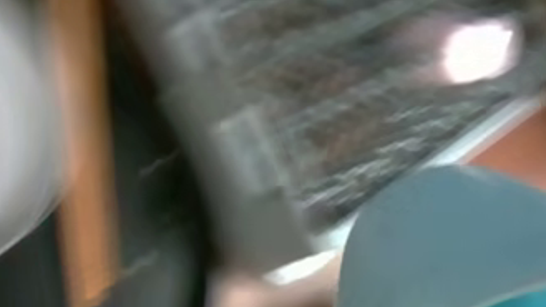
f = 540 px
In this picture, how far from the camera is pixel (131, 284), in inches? Approximately 14.7in.
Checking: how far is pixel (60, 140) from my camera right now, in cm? 35.6cm or so.
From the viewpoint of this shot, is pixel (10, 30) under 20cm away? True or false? false
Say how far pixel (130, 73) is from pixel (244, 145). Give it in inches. ~4.0in
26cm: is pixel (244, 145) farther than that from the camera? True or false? true
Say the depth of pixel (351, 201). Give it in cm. I'd estimate 48.8cm.
